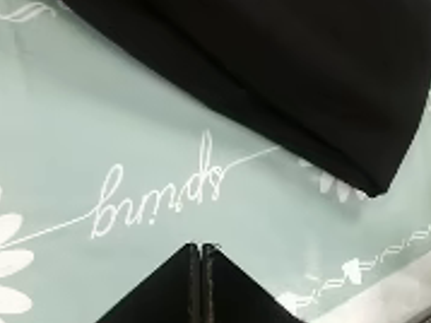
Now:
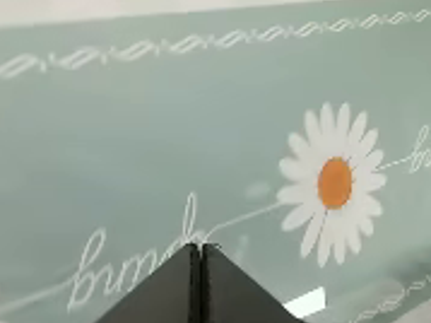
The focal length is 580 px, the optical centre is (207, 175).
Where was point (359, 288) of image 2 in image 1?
[381, 225]
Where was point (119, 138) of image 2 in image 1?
[131, 74]
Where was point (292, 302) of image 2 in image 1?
[313, 238]
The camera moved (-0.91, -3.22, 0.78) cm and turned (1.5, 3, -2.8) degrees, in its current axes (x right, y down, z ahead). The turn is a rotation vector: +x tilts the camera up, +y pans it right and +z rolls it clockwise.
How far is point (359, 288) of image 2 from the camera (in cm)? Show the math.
Same point in image 1: (381, 225)
Lens distortion: small
With the camera's turn undone = (381, 225) rotated by (-1.5, -3, 2.8) degrees = (346, 247)
Shift in y = 247 - 288 = -41 px
Pixels from centre = 247 - 175 = 72 px
Depth = (focal length * move down - pixels from centre * move ahead) / shift = (580 * (-3.22) - 72 * 0.78) / (-41) = (-1867.6 - 56.16) / (-41) = -1923.76 / (-41) = 46.9 cm
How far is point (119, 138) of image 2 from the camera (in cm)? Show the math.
Same point in image 1: (131, 74)
Lens distortion: small
With the camera's turn undone = (131, 74) rotated by (-1.5, -3, 2.8) degrees = (105, 84)
Shift in y = 84 - 138 = -54 px
Pixels from centre = 84 - 175 = -91 px
Depth = (focal length * move down - pixels from centre * move ahead) / shift = (580 * (-3.22) - (-91) * 0.78) / (-54) = (-1867.6 - (-70.98)) / (-54) = -1796.62 / (-54) = 33.3 cm
